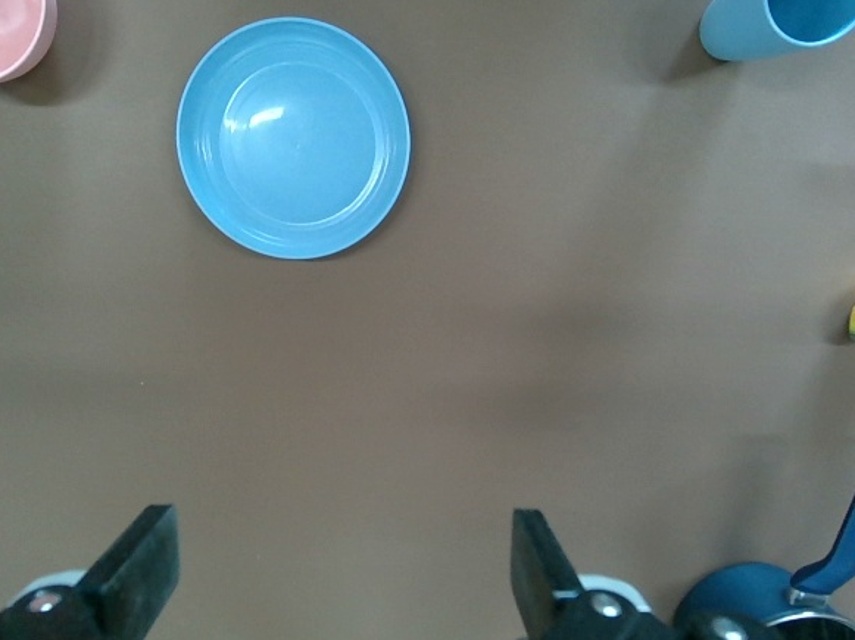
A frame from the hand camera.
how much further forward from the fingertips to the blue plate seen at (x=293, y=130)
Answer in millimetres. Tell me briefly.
Approx. 362 mm.
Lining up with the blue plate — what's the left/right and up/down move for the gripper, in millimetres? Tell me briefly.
69 mm to the left and 183 mm up, roughly.
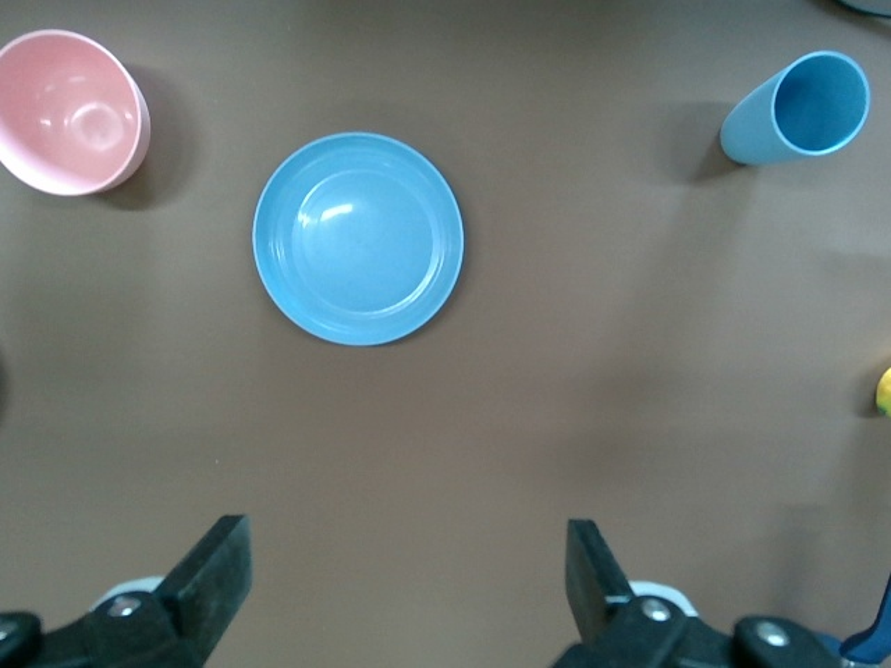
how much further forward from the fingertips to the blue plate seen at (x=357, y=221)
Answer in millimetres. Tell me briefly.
Approx. 380 mm.
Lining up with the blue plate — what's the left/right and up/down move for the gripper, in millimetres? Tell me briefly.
75 mm to the left and 128 mm up, roughly.
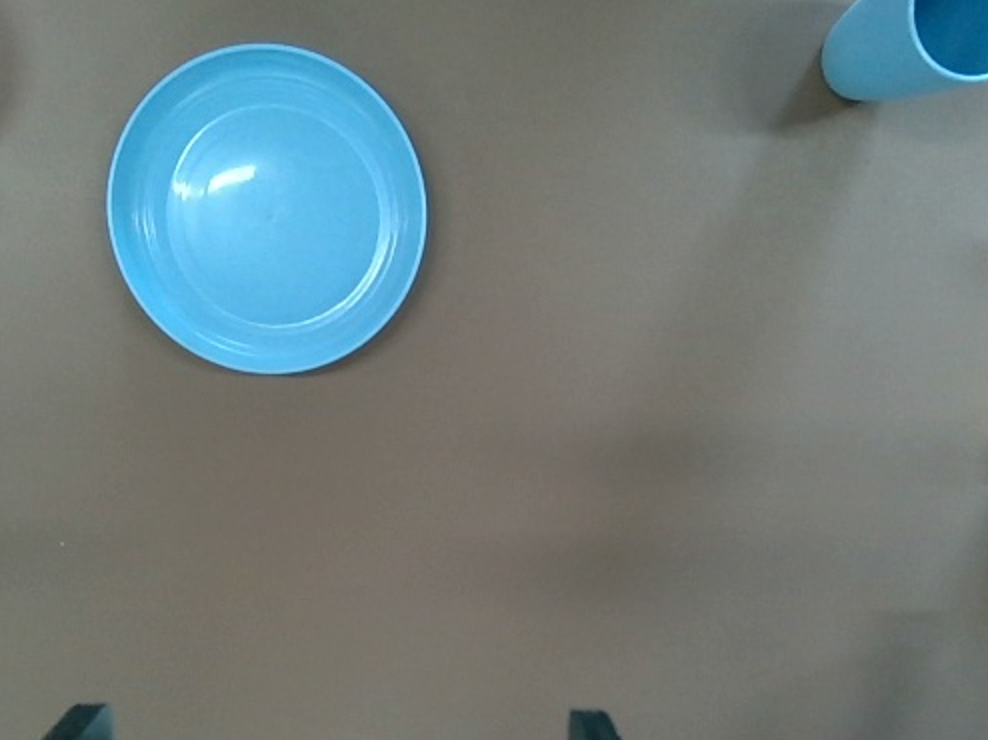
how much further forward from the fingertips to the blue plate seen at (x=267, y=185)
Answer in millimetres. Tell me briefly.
Approx. 358 mm.
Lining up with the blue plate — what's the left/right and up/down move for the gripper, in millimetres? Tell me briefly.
71 mm to the left and 189 mm up, roughly.
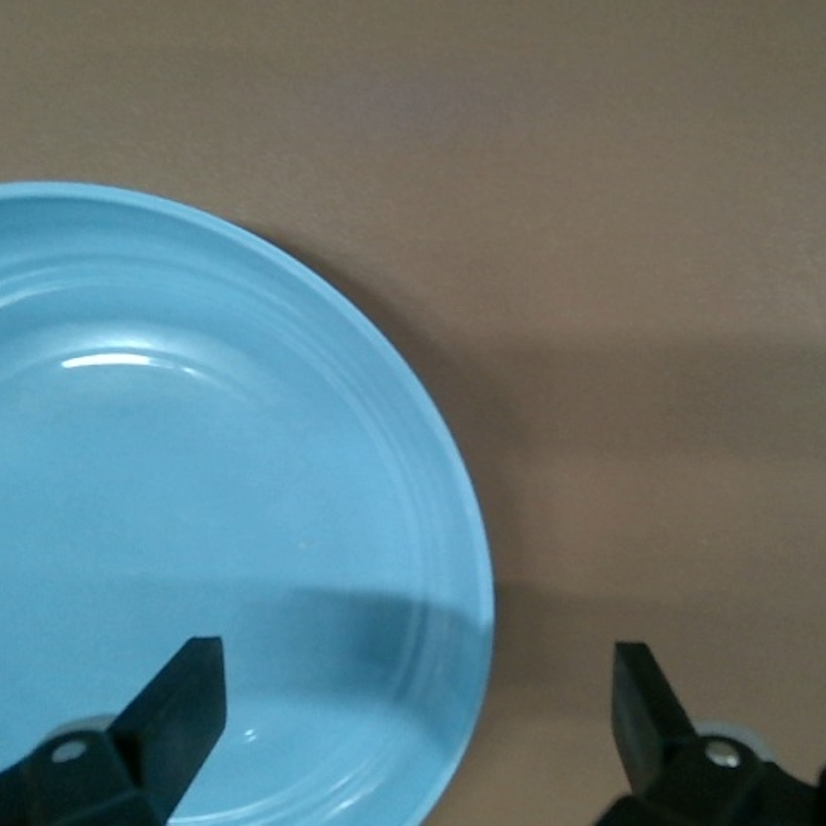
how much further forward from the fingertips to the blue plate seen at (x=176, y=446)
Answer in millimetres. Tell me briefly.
Approx. 16 mm.
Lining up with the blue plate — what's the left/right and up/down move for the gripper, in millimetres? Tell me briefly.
65 mm to the left and 50 mm up, roughly.
